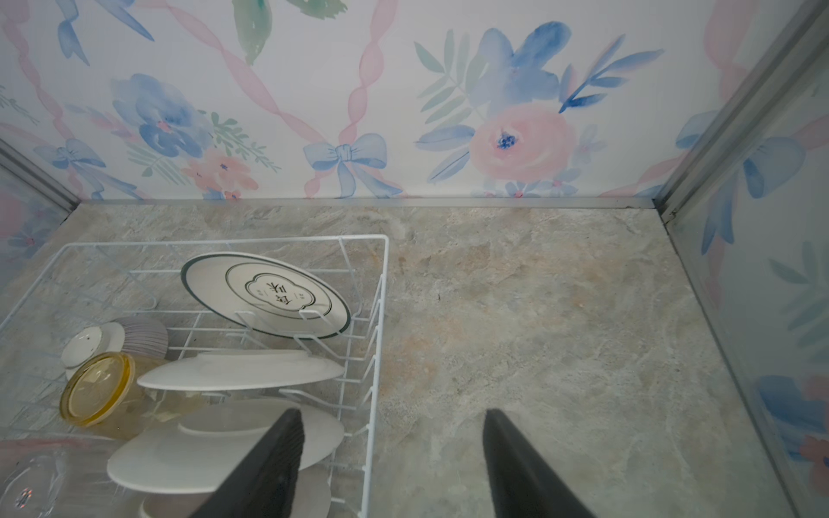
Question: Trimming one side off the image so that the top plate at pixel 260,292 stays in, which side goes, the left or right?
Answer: right

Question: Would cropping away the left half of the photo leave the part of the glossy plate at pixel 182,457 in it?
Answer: no

